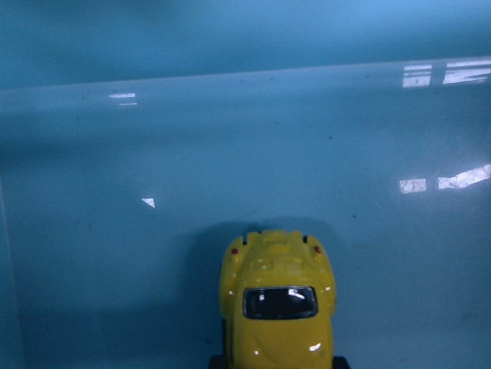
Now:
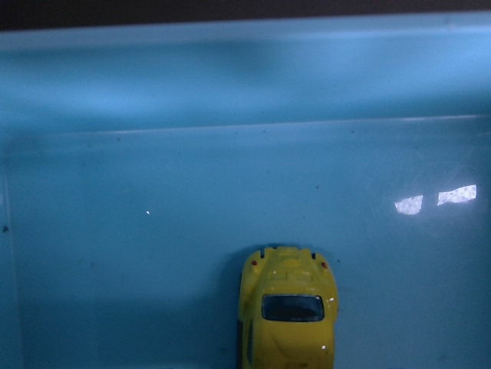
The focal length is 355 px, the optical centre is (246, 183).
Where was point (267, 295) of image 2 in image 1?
moved
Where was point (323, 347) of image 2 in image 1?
moved
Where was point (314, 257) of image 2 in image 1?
moved
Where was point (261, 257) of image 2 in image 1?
moved
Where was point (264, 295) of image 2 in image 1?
moved
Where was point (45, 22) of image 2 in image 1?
out of view
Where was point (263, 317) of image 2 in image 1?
moved
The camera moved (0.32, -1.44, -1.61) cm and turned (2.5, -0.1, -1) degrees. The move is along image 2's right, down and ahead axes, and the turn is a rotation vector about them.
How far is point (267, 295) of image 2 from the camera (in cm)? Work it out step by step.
In image 1: it moved, so can't triangulate
Estimated depth ≈ 15.0 cm
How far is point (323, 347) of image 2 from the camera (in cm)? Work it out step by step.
In image 1: it moved, so can't triangulate
Estimated depth ≈ 13.6 cm
